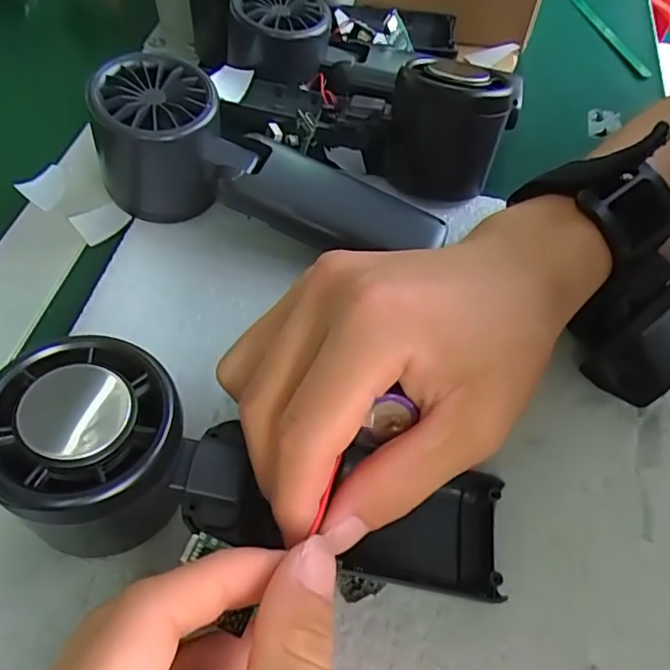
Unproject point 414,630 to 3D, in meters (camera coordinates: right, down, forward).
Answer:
(0.026, 0.098, 0.187)

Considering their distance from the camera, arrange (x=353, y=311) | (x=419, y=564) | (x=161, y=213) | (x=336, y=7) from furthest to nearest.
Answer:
(x=336, y=7), (x=161, y=213), (x=419, y=564), (x=353, y=311)

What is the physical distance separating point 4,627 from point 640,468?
8.96 inches

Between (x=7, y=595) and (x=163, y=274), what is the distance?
0.138 meters

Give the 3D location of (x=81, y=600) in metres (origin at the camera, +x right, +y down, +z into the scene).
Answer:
(-0.083, 0.087, 0.186)

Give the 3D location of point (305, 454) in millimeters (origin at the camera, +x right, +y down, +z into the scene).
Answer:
(-8, 31, 149)

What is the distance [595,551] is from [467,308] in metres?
0.106

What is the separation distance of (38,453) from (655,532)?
0.205 meters

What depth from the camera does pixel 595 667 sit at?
0.182 metres

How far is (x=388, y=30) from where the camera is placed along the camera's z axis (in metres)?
0.319

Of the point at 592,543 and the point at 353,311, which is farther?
the point at 592,543

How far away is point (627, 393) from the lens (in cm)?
22.0

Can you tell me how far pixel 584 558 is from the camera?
198mm

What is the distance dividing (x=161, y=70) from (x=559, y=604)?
0.264 meters

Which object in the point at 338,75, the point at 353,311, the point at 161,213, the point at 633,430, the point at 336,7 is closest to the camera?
the point at 353,311

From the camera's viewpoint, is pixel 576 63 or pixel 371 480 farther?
pixel 576 63

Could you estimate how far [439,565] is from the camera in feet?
0.617

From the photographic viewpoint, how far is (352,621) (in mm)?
187

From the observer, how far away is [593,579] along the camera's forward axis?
19.4cm

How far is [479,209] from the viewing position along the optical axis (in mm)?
288

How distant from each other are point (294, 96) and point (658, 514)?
0.259 meters

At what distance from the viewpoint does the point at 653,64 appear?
0.383 m

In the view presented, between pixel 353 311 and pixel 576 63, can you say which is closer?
pixel 353 311
